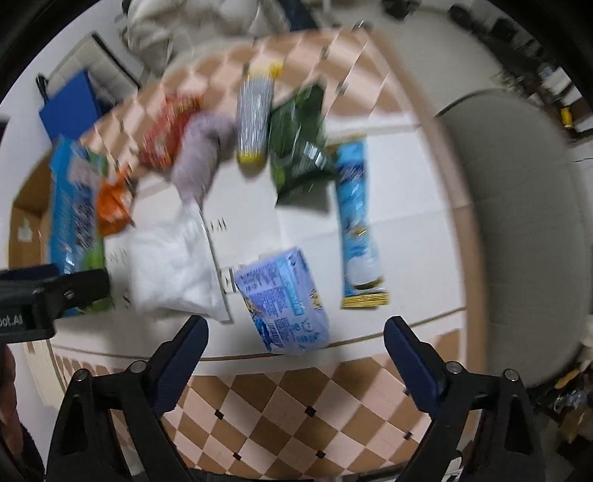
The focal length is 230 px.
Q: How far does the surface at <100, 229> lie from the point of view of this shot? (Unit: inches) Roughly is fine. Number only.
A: 9
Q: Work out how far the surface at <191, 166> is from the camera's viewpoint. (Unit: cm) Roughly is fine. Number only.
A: 19
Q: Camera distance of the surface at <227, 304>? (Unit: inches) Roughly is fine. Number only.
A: 8
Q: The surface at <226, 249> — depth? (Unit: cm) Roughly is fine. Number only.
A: 20
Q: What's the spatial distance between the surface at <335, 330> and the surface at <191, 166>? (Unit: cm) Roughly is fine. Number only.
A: 20
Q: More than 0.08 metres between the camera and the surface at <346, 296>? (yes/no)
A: Yes
